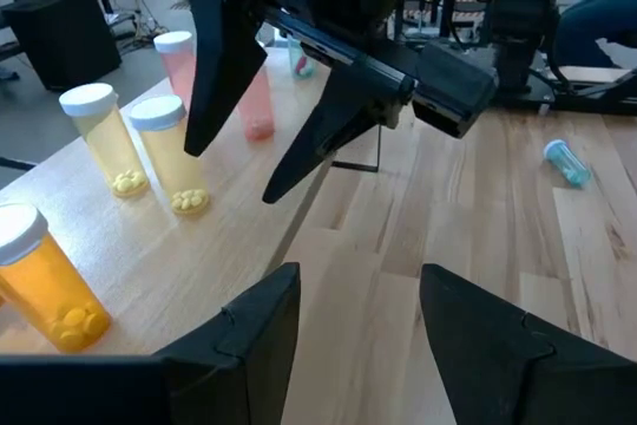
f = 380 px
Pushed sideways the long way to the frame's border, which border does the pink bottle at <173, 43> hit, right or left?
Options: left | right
right
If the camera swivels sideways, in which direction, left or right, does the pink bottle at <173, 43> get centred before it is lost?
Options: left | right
left
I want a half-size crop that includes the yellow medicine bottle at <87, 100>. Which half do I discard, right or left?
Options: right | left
right
